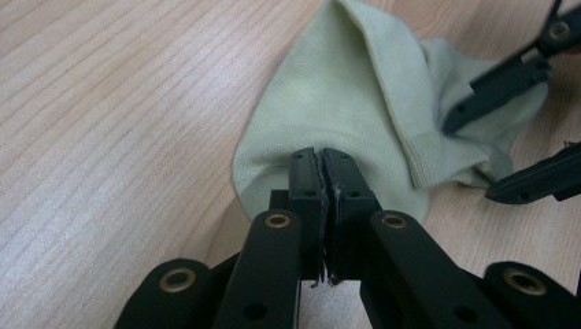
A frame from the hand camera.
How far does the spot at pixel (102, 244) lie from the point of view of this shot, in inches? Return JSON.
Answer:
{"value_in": 3.6}
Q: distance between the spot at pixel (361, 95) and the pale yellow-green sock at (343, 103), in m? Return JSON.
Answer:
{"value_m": 0.007}
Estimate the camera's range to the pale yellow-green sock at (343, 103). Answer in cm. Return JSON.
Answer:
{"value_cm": 10.3}
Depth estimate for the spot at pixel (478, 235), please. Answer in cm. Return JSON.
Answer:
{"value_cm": 12.3}
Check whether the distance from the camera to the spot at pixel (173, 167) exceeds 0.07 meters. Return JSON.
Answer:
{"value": true}
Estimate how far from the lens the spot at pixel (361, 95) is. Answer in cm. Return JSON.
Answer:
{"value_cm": 10.2}
